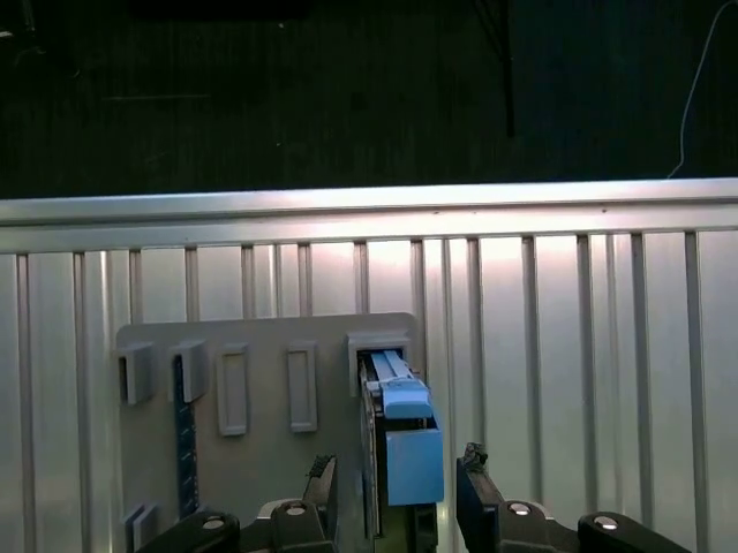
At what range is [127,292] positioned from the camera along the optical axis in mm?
316

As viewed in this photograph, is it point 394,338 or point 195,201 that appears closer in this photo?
point 394,338

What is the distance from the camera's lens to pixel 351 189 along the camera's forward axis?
1.056 feet

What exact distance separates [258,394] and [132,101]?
108.7cm

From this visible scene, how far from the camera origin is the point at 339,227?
321 mm

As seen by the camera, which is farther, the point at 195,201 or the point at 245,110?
the point at 245,110

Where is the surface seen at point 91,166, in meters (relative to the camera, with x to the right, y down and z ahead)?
(-0.680, -0.287, 1.117)

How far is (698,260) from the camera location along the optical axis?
12.89 inches

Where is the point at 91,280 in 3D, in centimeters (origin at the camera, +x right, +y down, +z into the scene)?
(-19.2, -0.2, 31.6)

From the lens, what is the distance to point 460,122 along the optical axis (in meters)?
1.14

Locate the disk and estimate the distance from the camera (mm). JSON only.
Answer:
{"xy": [411, 456], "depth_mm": 163}

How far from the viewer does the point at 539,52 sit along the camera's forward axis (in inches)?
45.38

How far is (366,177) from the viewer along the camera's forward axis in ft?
3.71

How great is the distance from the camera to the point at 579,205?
0.33 metres

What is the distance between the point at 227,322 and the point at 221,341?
0.045 feet

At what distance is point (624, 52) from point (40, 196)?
1518 millimetres

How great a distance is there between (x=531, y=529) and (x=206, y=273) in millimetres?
270

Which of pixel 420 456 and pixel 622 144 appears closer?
pixel 420 456
